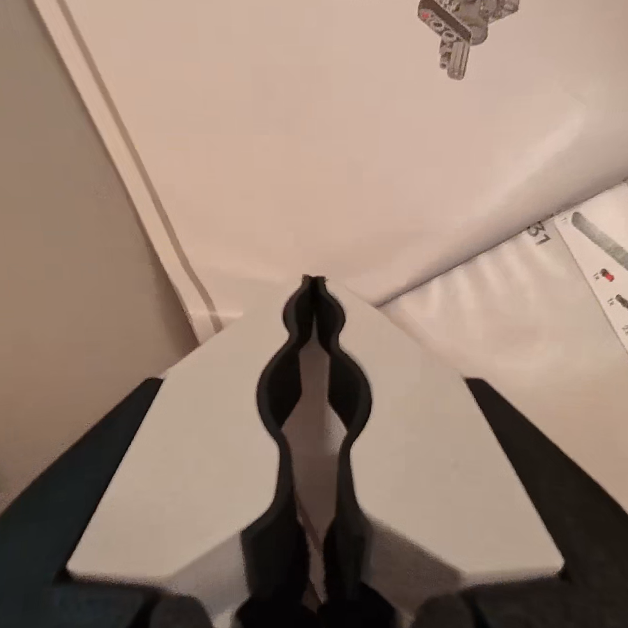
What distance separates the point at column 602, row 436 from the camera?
16.1 centimeters.

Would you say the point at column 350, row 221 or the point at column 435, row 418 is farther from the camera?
The point at column 350, row 221.

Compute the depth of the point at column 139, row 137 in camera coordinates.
16.1 centimeters.

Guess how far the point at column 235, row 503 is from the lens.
7.2 centimeters.

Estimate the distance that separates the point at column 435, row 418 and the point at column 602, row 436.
10.6 centimeters.

